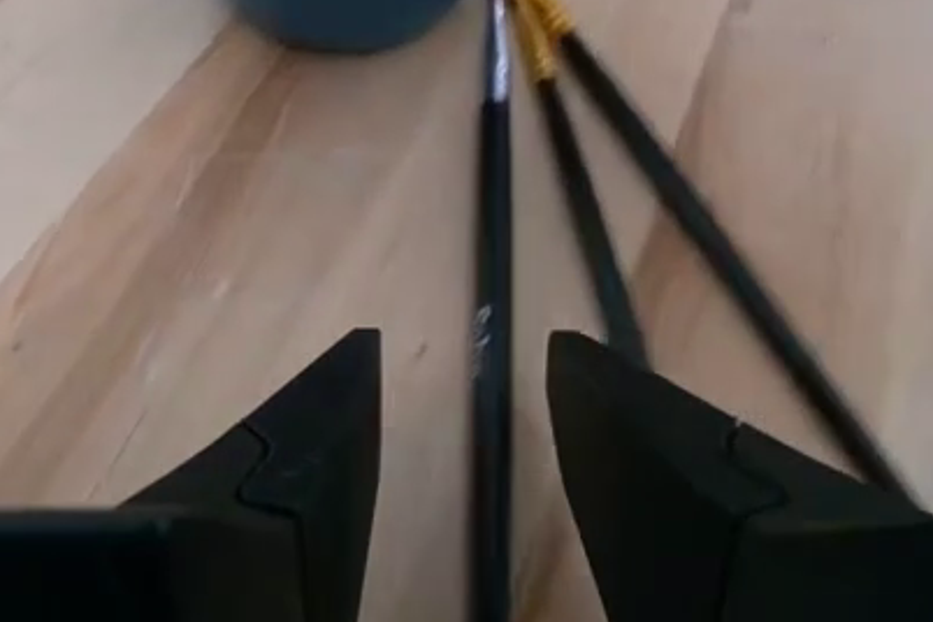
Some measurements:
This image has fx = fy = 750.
<question>How far in front of the end effector tip, along its axis, is the thin dark-handled paintbrush @ (x=495, y=147)? Round it. Use a full sentence.</question>
<answer>To be level with the thin dark-handled paintbrush @ (x=495, y=147), the gripper must still advance 4 centimeters.</answer>
<question>What planar move lines the claw up with the thin dark-handled paintbrush @ (x=495, y=147), no forward motion? Round it. Use a full sentence.</question>
<answer>The horizontal and vertical correction to target the thin dark-handled paintbrush @ (x=495, y=147) is 1 centimeter right and 2 centimeters up.</answer>
